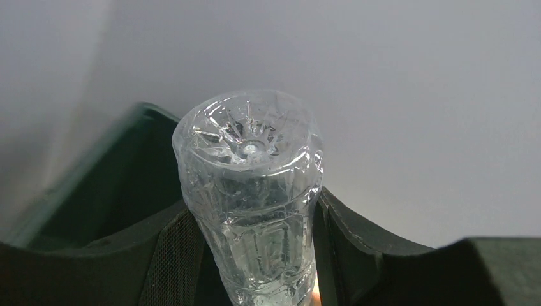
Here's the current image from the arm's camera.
Please tell me the depth of the surface at (x=451, y=231) as seen from the camera.
Answer:
621 mm
Depth check: which is nearer the camera, the surface at (x=300, y=64) or the surface at (x=430, y=192)?
Answer:
The surface at (x=300, y=64)
Checking: how far is the surface at (x=385, y=27) from my camera right now?
Answer:
386 mm
What's the depth to the surface at (x=152, y=196)?
Answer:
444 mm
